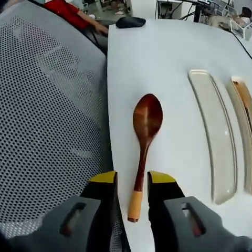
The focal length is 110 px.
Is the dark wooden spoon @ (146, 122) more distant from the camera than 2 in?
yes

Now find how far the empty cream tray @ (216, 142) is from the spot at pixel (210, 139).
0.5 in

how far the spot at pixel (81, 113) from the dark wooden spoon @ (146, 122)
3.6 in

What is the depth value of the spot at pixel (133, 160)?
5.7 in

